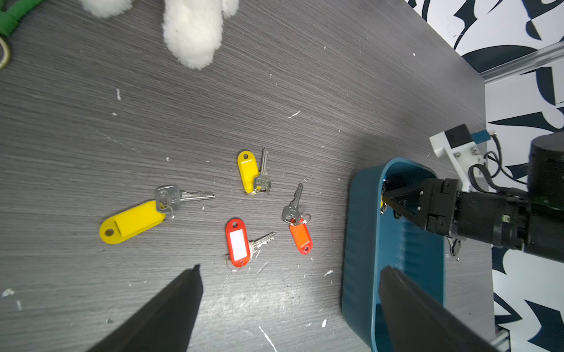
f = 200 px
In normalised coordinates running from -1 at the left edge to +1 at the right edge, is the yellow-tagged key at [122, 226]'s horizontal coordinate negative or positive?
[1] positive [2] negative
2
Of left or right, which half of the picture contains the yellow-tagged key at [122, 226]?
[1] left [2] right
1
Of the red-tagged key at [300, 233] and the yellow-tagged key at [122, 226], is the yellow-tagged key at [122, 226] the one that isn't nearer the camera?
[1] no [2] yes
1
